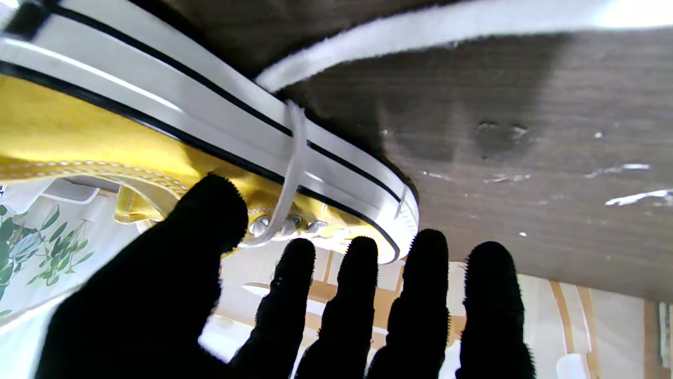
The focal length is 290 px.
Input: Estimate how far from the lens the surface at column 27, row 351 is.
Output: 54.1 centimetres
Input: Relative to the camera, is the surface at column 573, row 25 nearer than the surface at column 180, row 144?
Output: yes
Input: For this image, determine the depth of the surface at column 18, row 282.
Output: 61.8 centimetres
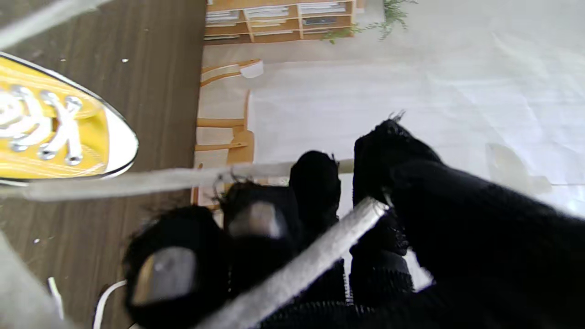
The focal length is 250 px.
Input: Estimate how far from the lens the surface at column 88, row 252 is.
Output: 24.9 centimetres
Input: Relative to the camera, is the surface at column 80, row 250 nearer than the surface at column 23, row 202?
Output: no
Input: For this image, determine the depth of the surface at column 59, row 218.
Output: 22.0 centimetres
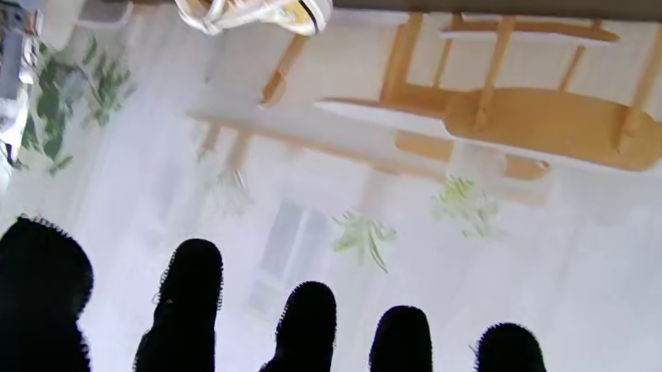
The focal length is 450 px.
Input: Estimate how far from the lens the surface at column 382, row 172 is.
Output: 48.9 centimetres
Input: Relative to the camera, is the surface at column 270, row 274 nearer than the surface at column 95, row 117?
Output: yes
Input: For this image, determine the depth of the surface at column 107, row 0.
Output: 82.2 centimetres
